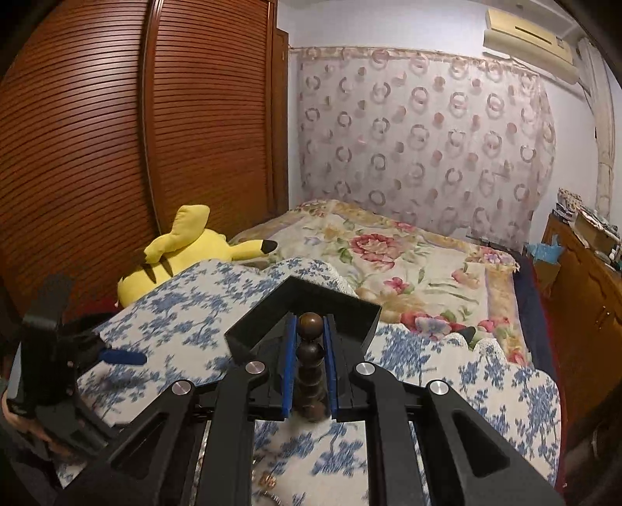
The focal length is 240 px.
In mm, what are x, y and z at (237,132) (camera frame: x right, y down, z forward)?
(-347, -627, 997)

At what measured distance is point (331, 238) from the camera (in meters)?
1.16

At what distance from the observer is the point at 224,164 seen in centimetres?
99.8

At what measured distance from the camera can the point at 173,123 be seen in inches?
27.15

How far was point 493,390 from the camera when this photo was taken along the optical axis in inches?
7.81

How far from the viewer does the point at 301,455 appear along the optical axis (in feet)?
0.56

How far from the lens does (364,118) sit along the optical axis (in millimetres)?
1729

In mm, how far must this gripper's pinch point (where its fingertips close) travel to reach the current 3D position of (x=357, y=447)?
153

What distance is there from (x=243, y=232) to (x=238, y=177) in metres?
0.28

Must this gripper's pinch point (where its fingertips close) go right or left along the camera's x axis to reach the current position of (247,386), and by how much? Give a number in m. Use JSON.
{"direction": "left", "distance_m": 0.021}

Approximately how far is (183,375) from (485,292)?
1.03m

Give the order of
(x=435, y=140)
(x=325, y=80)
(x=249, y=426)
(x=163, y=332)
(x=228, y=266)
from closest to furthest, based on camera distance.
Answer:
(x=249, y=426) → (x=163, y=332) → (x=228, y=266) → (x=435, y=140) → (x=325, y=80)

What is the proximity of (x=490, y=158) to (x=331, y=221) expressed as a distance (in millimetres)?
1417

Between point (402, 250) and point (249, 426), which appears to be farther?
point (402, 250)

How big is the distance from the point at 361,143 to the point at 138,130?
172.4 cm

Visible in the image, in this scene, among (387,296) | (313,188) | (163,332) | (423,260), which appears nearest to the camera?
(163,332)

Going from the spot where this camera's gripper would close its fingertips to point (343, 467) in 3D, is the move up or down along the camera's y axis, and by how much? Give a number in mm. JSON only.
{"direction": "down", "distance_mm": 150}

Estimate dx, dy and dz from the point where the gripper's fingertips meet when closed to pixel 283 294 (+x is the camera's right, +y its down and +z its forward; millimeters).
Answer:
(-36, 5, 183)

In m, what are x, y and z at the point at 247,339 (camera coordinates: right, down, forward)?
(-0.073, 0.089, 0.264)

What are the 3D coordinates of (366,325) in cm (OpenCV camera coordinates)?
(6.9, 7.8, 28.3)

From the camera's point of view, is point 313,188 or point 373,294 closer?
point 373,294

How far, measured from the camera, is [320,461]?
16.5 centimetres

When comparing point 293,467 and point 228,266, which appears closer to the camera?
point 293,467

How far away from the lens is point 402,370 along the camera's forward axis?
0.25m

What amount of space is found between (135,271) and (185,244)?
0.579 feet

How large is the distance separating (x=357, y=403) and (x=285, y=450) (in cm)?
17.4

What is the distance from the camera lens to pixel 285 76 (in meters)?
1.67
